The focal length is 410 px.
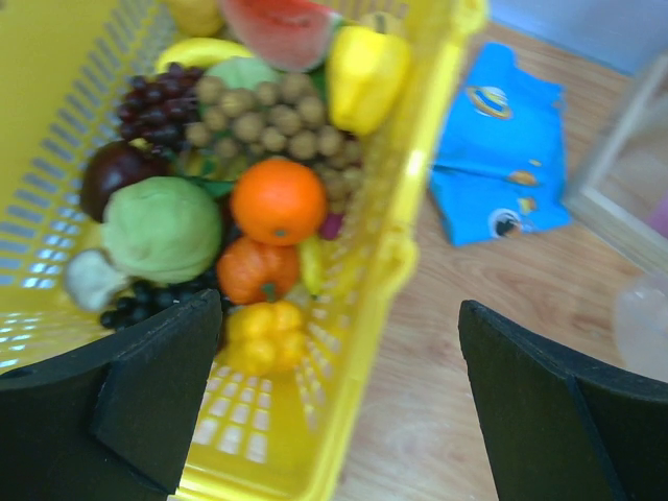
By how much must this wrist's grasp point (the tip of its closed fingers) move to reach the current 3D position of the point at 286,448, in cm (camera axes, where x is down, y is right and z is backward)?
(9.3, -3.0, -8.3)

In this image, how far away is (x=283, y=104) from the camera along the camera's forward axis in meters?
0.356

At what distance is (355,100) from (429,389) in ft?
1.003

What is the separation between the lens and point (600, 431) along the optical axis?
0.068 metres

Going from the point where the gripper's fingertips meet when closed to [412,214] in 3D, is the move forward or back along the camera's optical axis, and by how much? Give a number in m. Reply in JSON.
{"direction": "forward", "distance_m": 0.077}

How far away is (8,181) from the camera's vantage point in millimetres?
318

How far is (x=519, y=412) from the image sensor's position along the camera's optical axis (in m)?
0.098

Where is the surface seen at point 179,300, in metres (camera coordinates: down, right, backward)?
(0.044, -0.154, -0.387)

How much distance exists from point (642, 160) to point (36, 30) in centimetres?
64.9

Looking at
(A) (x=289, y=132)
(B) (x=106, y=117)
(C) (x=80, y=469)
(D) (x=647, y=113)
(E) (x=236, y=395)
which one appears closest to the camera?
(C) (x=80, y=469)

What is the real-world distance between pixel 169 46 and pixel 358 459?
0.498 metres

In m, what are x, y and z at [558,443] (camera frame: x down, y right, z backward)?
(0.038, 0.043, -0.080)

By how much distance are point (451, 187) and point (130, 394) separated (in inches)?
16.76

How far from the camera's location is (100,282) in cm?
40.0

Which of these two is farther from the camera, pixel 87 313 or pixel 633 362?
pixel 633 362

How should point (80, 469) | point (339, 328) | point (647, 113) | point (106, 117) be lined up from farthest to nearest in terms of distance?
point (647, 113) > point (106, 117) > point (339, 328) > point (80, 469)

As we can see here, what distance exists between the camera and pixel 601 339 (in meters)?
0.470

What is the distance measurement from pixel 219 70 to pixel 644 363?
1.862 feet

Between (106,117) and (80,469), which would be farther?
(106,117)

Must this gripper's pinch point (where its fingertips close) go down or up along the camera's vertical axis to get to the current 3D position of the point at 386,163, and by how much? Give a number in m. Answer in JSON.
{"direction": "up", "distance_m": 0.085}

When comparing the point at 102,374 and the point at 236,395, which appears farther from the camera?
the point at 236,395

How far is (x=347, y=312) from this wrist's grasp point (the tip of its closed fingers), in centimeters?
9.7

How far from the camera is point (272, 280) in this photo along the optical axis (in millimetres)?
378

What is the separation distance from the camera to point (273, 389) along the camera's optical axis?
1.152 feet

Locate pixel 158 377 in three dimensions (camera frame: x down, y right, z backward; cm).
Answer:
(3.0, -4.5, -10.0)

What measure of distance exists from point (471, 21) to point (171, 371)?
25.4 cm

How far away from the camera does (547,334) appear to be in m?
0.466
